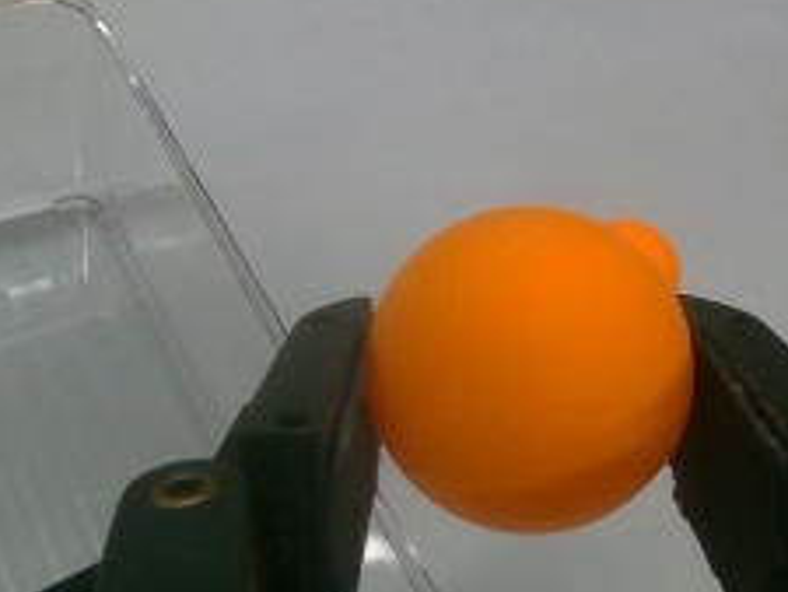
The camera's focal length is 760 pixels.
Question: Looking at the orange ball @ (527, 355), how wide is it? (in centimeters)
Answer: I'd estimate 3.5 centimeters.

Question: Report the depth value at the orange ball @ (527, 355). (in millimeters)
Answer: I'd estimate 71 millimeters.

